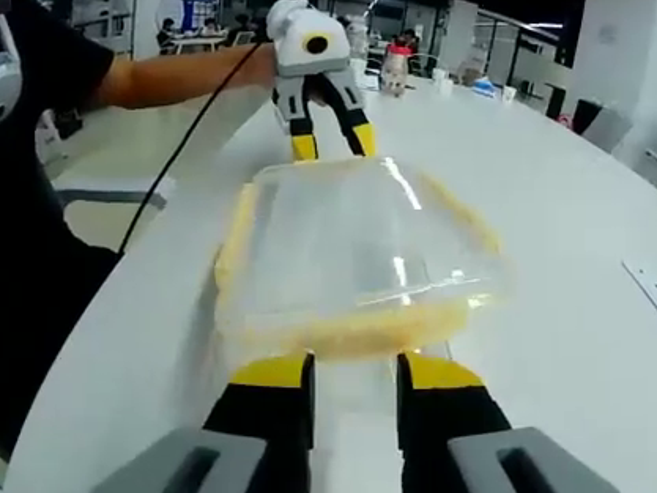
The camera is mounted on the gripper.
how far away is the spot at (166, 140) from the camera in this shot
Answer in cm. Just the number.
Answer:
244.1
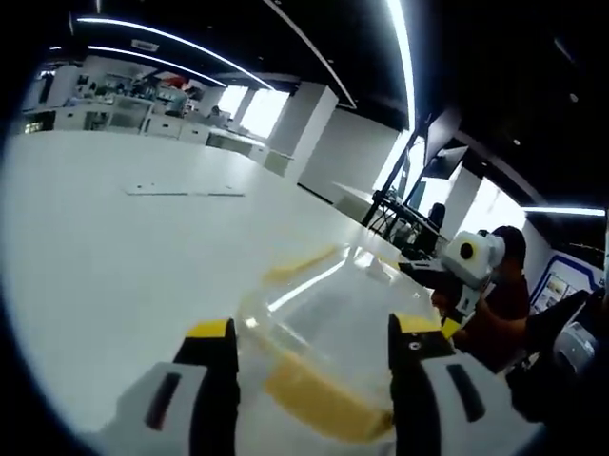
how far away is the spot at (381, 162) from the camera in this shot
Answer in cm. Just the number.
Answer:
472.9
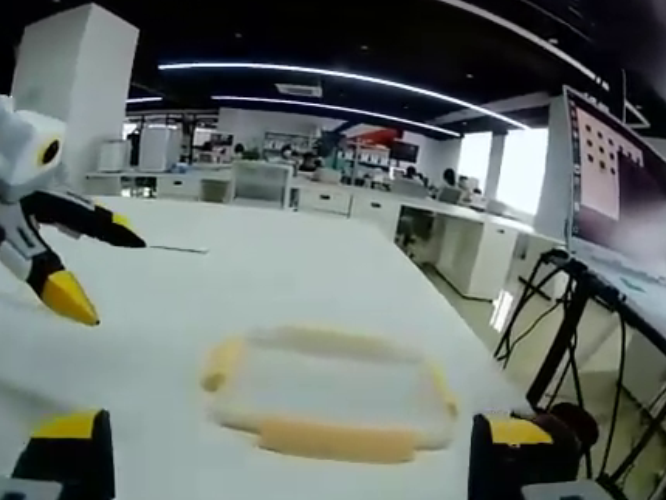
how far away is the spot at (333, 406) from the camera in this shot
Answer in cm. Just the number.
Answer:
25.0
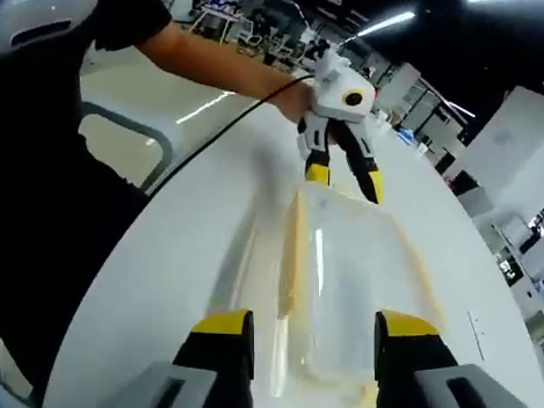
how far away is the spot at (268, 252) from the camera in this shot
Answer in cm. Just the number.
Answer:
25.1
